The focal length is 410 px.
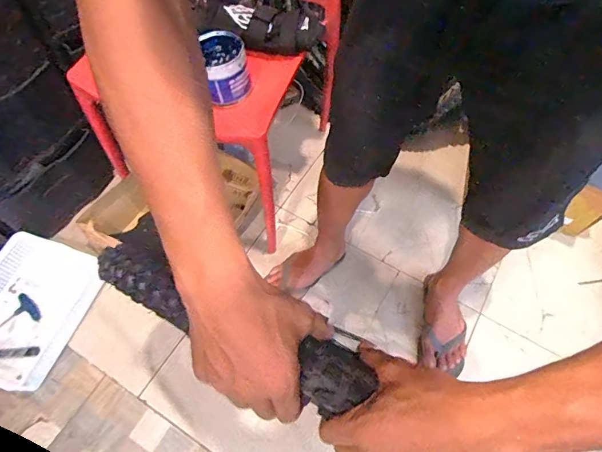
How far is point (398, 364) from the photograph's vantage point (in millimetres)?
344

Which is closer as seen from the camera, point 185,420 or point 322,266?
point 185,420

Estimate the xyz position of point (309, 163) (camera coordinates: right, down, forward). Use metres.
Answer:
(0.027, -0.191, 1.253)

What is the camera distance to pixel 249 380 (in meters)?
0.310

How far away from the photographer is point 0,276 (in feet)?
3.325

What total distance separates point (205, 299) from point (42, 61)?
83.6cm

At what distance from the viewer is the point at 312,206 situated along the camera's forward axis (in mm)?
1182

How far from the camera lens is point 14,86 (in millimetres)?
835

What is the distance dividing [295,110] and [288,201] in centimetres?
32.0

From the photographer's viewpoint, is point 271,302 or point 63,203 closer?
point 271,302

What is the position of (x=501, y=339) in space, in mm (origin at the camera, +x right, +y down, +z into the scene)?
(499, 283, 1024)

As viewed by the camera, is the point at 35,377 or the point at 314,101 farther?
the point at 314,101

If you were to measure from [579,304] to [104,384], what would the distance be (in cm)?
122.6

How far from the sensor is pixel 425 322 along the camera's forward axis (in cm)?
98.8

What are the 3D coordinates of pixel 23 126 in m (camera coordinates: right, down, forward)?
(-0.611, -0.220, 0.902)

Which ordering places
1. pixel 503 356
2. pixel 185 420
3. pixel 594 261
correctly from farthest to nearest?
pixel 594 261 > pixel 503 356 > pixel 185 420

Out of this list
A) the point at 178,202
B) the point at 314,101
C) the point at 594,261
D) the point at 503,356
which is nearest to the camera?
the point at 178,202

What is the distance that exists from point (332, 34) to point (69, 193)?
79.1 centimetres

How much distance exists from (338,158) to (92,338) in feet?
2.445

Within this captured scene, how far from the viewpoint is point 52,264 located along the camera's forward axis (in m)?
1.052

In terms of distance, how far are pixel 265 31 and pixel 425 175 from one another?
2.142ft

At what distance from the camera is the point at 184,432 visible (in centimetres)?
90.2

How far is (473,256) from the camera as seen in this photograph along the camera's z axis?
33.16 inches
